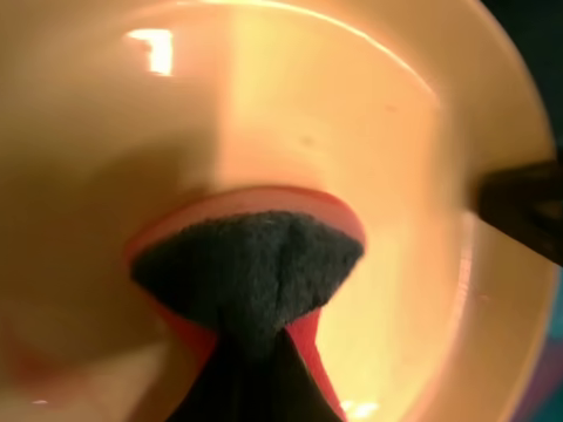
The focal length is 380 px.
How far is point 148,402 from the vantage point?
101mm

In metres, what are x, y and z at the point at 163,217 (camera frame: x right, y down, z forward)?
(-0.029, 0.002, 0.092)

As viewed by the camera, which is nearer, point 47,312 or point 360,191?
point 47,312

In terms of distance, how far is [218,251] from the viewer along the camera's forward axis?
0.085 metres

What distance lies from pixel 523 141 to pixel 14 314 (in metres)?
0.148

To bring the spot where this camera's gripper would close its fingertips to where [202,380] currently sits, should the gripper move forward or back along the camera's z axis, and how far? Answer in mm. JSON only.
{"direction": "back", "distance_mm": 29}

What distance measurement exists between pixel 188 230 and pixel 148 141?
23mm

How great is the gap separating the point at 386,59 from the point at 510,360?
13.0 cm

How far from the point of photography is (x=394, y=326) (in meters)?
0.130

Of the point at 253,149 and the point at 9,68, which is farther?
the point at 253,149

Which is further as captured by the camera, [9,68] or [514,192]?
[514,192]

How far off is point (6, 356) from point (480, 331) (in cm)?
15.5

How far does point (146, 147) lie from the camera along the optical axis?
0.283ft

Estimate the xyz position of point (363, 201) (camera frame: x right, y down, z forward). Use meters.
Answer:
(0.023, -0.003, 0.113)

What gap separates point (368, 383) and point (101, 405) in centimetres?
8.5

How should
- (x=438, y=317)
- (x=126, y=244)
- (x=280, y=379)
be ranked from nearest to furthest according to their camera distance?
(x=280, y=379) → (x=126, y=244) → (x=438, y=317)

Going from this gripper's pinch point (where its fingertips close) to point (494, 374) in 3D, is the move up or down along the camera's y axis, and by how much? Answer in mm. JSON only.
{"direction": "down", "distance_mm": 31}

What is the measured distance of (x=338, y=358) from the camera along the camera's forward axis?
12.4 cm

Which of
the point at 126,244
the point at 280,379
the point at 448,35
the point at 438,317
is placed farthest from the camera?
the point at 438,317

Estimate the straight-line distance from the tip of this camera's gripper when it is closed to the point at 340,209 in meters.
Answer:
0.045

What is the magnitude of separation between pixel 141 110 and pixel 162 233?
29 mm

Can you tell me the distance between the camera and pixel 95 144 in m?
0.082

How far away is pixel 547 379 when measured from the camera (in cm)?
17.4

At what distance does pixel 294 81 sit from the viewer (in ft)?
0.310

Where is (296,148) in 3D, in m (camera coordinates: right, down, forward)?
(0.004, -0.016, 0.100)

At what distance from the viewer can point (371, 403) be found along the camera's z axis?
0.134m

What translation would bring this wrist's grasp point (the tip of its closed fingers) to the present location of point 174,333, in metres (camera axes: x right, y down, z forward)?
(-0.021, -0.001, 0.005)
